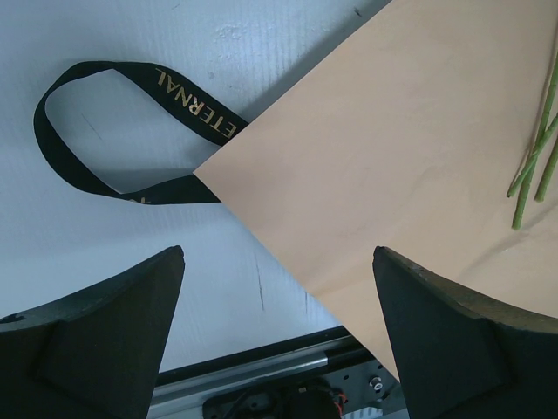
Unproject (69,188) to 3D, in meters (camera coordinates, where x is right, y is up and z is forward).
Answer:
(-0.134, 0.016, 0.220)

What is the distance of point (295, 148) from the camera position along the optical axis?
0.778ft

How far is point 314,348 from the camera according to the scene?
0.35 meters

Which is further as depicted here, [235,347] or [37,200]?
[235,347]

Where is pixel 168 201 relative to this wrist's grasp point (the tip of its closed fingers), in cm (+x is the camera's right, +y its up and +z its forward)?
(-7.4, 2.6, 8.6)

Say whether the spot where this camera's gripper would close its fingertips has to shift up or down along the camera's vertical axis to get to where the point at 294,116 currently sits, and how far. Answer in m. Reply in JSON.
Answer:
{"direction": "up", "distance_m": 0.081}

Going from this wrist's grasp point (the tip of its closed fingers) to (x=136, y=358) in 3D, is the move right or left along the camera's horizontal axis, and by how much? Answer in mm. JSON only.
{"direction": "left", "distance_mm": 41}

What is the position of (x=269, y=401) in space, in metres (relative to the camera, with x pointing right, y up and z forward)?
(-0.010, -0.188, 0.347)

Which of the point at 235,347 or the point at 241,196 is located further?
the point at 235,347

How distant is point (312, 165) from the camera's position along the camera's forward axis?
0.25 meters

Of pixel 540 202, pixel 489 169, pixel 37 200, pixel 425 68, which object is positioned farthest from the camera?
pixel 540 202

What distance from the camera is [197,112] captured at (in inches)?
8.64

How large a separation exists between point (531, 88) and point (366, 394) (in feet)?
1.11

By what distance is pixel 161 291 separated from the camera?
0.403ft

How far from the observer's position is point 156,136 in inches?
8.72

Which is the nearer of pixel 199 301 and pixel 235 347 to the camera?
pixel 199 301

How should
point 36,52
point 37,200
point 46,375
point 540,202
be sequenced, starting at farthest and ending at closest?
point 540,202 > point 37,200 > point 36,52 > point 46,375

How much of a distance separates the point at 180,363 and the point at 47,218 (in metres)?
0.17

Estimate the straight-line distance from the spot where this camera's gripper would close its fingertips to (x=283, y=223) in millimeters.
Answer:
111

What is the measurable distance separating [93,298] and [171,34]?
0.17 m

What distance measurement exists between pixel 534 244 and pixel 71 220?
0.43 meters

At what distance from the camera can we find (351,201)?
27.0 cm

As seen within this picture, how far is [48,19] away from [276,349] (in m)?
0.30

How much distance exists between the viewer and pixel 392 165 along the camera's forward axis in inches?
10.60

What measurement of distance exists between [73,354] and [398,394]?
16.68 inches

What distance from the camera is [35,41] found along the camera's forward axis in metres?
0.18

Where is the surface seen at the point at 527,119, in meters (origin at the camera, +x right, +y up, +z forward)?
(0.211, 0.080, 0.294)
